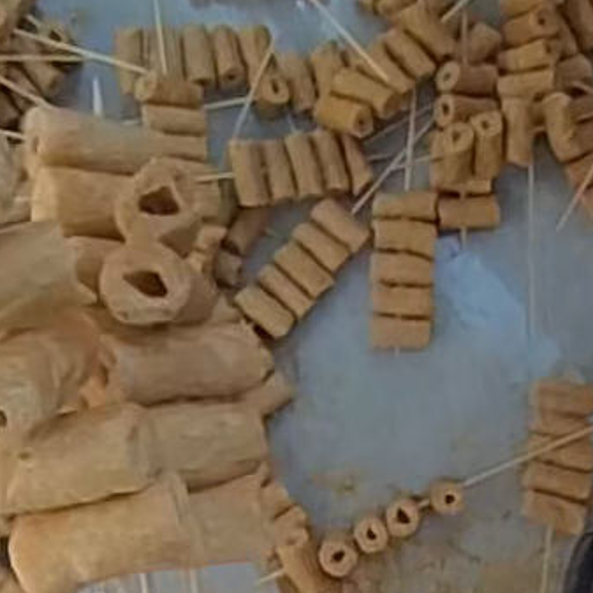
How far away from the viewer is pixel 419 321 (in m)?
0.66

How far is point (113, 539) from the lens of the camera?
9.02 inches

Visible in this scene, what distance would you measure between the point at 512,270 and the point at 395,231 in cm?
7.6

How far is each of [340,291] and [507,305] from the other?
0.10 meters

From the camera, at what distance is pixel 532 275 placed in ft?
2.21

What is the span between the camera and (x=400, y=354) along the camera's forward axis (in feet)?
2.16

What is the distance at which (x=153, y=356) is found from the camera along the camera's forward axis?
250 mm

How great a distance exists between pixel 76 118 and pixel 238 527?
0.12 m

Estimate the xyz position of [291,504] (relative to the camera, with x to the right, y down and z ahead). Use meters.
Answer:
(-0.003, 0.121, 0.639)

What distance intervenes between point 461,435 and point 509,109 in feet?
0.63

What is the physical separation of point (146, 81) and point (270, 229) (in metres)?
0.11

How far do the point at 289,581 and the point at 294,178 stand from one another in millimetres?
235

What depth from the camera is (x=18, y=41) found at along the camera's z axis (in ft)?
2.23

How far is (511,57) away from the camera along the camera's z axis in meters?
0.68

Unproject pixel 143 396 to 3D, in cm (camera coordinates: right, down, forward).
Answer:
(-3.4, 2.3, 24.9)

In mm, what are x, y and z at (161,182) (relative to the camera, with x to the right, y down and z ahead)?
(-30, -25, 250)

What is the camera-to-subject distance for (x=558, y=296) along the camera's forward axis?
0.67m

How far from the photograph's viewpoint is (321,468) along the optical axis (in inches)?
26.07
